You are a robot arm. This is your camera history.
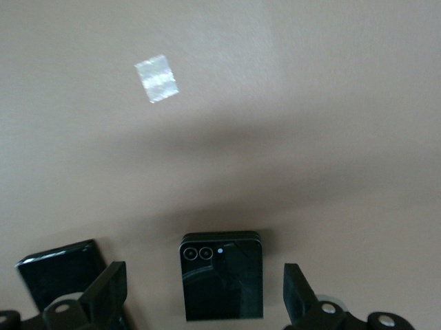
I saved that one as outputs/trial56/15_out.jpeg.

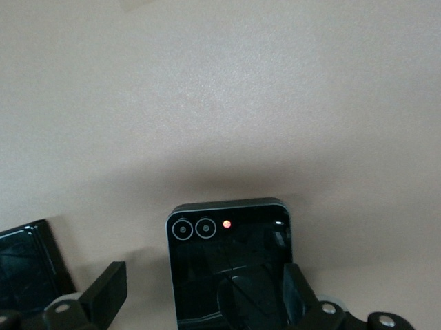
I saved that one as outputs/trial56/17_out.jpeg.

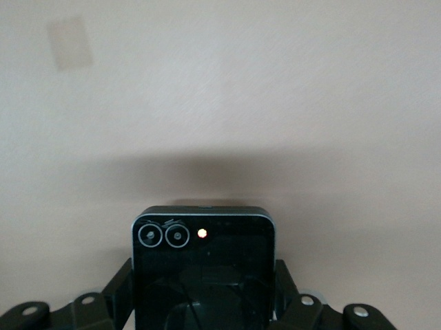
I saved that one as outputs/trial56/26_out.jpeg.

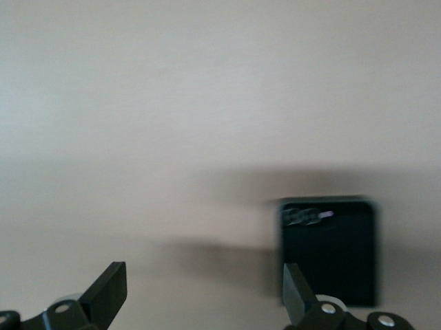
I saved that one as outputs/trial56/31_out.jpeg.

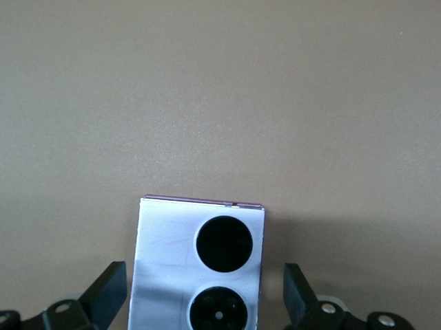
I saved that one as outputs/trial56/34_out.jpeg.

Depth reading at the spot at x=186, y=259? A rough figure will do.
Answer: 0.14 meters
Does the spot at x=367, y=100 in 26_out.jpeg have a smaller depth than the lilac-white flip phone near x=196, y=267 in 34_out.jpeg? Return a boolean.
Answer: False
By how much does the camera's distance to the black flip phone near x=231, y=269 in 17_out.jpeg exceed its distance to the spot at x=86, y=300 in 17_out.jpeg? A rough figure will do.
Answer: 0.04 meters
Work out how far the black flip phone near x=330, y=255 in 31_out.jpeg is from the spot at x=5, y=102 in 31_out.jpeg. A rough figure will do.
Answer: 0.30 meters
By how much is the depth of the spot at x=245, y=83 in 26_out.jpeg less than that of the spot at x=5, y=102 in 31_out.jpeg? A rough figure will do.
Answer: 0.07 meters
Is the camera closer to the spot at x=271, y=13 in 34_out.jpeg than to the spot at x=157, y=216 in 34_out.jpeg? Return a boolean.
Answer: False
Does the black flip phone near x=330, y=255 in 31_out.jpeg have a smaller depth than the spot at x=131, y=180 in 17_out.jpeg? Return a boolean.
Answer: False
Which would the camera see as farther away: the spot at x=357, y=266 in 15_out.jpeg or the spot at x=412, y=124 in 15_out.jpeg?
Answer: The spot at x=357, y=266 in 15_out.jpeg
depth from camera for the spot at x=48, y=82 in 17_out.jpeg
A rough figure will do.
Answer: 0.16 meters
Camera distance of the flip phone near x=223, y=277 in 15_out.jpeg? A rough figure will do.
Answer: 0.23 meters
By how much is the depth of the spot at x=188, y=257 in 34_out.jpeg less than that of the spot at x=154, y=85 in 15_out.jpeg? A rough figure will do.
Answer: 0.07 meters
